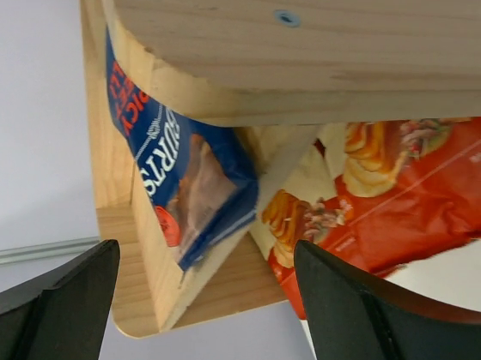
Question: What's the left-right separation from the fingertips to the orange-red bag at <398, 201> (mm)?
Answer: 156 mm right to line up with the orange-red bag at <398, 201>.

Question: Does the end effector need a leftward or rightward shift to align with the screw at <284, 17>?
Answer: right

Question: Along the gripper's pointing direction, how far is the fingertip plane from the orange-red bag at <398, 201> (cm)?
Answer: About 9.5 cm.

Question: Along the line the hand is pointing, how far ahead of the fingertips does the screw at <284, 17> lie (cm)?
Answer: Approximately 4.2 cm.

